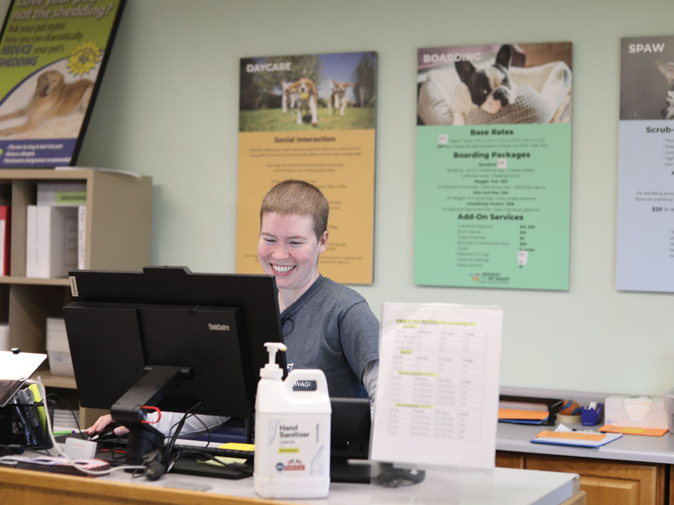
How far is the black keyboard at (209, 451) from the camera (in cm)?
160.1
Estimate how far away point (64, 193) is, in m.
3.275
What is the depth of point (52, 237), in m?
3.256
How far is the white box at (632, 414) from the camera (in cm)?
273.2
